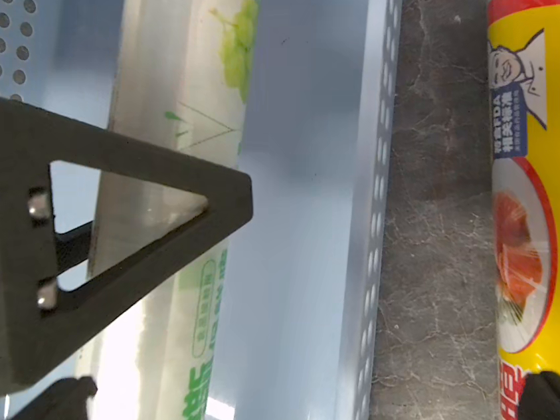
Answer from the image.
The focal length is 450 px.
point (309, 264) range from camera (m) ... 0.235
point (4, 128) range from camera (m) ... 0.105
point (157, 125) range from camera (m) ... 0.146
point (334, 47) range from camera (m) ... 0.230
